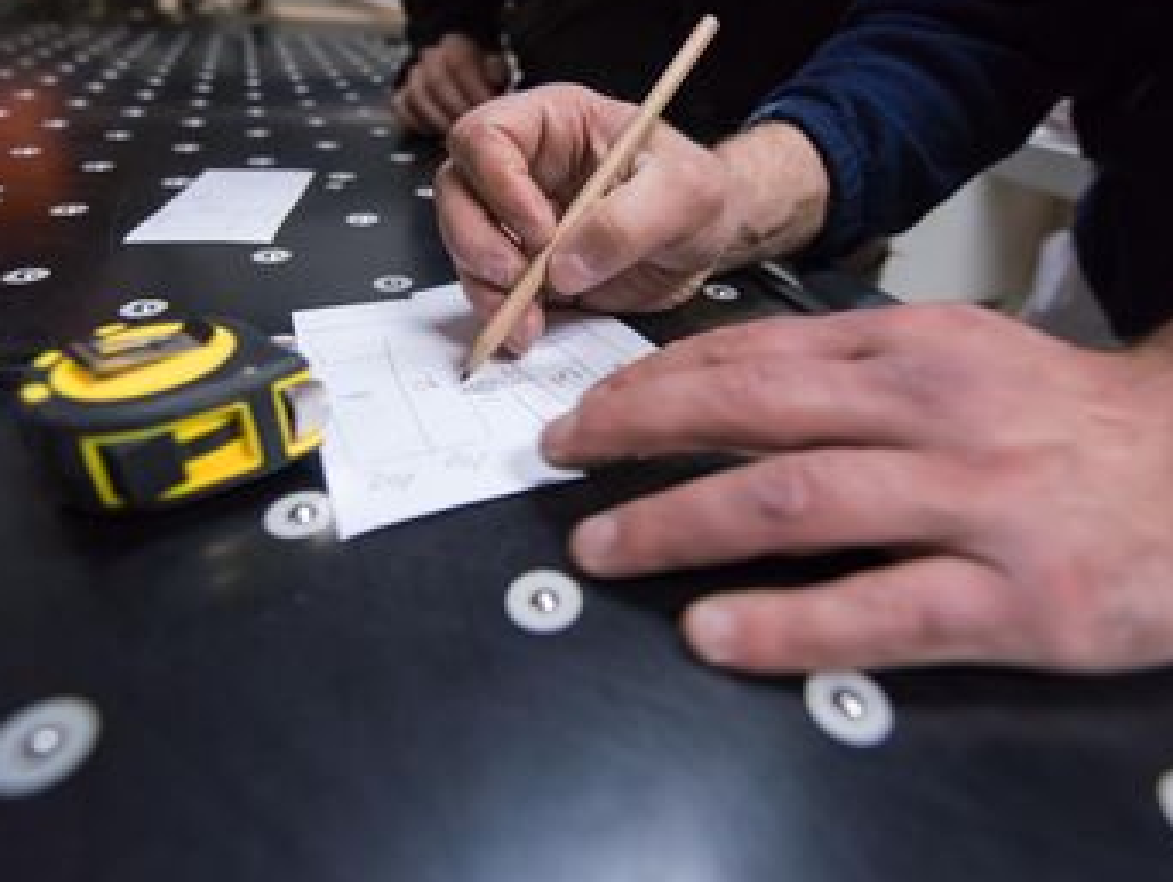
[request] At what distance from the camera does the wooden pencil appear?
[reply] about 322 mm
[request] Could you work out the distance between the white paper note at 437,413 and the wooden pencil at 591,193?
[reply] about 96 mm
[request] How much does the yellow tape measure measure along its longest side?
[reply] about 72 mm
